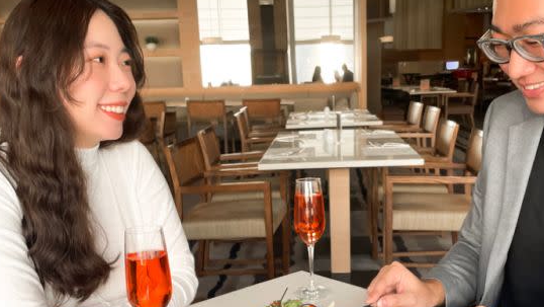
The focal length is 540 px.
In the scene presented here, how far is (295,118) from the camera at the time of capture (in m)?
6.61

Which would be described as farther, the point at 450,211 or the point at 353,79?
the point at 353,79

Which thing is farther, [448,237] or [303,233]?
[448,237]

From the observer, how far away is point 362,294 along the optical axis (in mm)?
1226

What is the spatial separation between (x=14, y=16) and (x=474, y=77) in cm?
1451

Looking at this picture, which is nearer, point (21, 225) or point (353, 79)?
point (21, 225)

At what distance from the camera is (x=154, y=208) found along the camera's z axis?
1.54 metres

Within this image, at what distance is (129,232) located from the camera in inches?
36.0

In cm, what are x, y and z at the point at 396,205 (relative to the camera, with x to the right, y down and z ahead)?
(77, 32, 326)

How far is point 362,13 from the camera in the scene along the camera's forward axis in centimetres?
760

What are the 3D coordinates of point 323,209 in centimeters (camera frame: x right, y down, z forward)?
(15, 16, 153)

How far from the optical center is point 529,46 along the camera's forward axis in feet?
3.44

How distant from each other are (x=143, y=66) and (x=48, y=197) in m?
0.49

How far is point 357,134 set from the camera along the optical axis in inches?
178

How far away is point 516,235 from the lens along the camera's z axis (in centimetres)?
128

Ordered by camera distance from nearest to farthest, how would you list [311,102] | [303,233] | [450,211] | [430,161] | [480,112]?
[303,233]
[450,211]
[430,161]
[311,102]
[480,112]

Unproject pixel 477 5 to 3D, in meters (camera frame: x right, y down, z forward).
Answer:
(5.41, -3.88, 13.86)

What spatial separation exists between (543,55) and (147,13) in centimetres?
943

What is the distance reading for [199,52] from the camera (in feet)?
32.3

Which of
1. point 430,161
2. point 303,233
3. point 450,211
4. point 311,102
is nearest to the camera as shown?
point 303,233

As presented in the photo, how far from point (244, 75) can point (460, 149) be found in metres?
4.18

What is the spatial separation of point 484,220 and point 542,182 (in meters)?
0.18

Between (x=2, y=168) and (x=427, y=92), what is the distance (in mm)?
9757
